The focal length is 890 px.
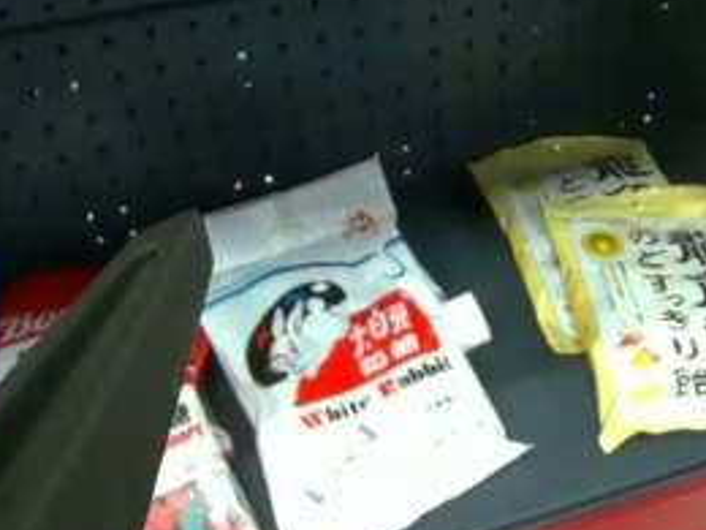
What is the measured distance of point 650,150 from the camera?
65.4cm

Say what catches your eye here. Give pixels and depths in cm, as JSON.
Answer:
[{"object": "snack bags", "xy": [672, 313], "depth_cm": 51.3}]

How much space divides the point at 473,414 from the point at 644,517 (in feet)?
0.36

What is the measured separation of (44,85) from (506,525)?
1.213ft

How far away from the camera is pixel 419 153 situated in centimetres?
64.8

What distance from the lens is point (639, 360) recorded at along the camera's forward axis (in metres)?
0.49

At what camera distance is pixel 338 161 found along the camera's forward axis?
63.7cm

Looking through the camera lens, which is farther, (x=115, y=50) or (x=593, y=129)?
(x=593, y=129)

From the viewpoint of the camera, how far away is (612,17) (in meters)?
0.61

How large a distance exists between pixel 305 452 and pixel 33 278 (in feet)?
0.83

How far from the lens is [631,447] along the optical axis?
47.8 centimetres

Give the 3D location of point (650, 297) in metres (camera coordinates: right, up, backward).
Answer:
(0.181, -0.020, -0.522)

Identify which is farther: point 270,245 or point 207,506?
point 270,245

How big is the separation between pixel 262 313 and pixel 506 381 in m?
0.15

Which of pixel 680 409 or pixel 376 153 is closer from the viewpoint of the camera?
pixel 680 409

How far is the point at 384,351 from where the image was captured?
49.7 cm

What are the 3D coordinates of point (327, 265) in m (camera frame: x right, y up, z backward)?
(-0.013, -0.001, -0.538)

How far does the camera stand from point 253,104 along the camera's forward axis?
1.962ft
